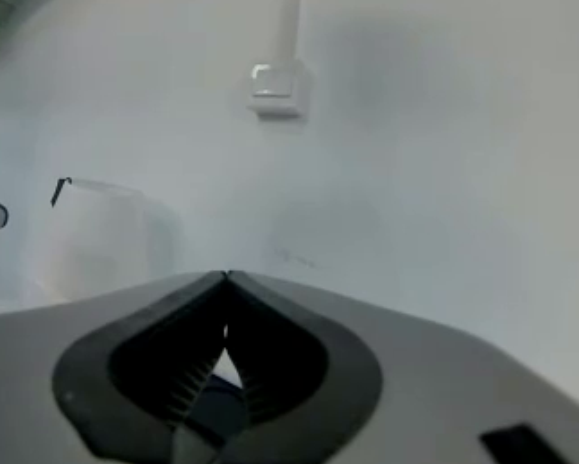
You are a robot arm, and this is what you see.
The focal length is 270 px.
Q: Need depth of the surface at <97, 86> from the camera. Answer in millimeters. Roughly is fine.
A: 593 millimetres.
Q: distance from camera to the surface at <406, 192>? Answer in millimeters. Roughly is fine.
A: 383 millimetres.
Q: what is distance of the surface at <389, 163> to the camera
Answer in millimeters. Roughly is fine.
A: 385 millimetres.
Q: distance from camera to the surface at <379, 70>? Answer in millimeters. Roughly is fine.
A: 370 millimetres.
Q: distance camera the surface at <124, 156>
Answer in millimeters. Roughly is fine.
A: 554 millimetres.
Q: Please tell me the depth of the surface at <364, 65> as seen from the camera. Answer in millimeters. Roughly is fine.
A: 376 millimetres.
Q: Taking depth into account, what's the distance between the surface at <124, 156> and the surface at <97, 86>? Answer in millimeters. Roughly is fine.
A: 308 millimetres.
